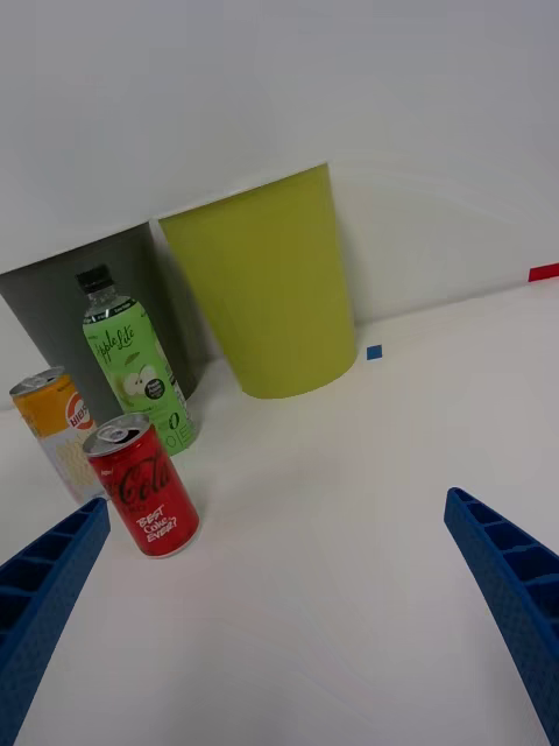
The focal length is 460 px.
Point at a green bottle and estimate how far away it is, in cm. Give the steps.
Position in the image: (125, 343)
Edge pixels: (88, 270), (179, 452)
Span in the image = sqrt((179 - 88)^2 + (452 - 270)^2) = 203 px
Actual span: about 20.4 cm
Distance = focal length * actual span / span in the image = 460 * 20.4 / 203 = 46.2 cm
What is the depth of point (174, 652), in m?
0.28
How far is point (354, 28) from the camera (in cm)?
50.6
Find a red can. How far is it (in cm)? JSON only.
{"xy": [131, 459], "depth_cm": 31.5}
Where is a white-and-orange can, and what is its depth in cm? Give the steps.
Position in the image: (52, 408)
Edge pixels: (32, 375), (103, 489)
Span in the image = sqrt((103 - 32)^2 + (489 - 375)^2) = 134 px
Actual span: about 12.6 cm
Distance = focal length * actual span / span in the image = 460 * 12.6 / 134 = 43.3 cm
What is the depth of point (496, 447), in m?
0.35
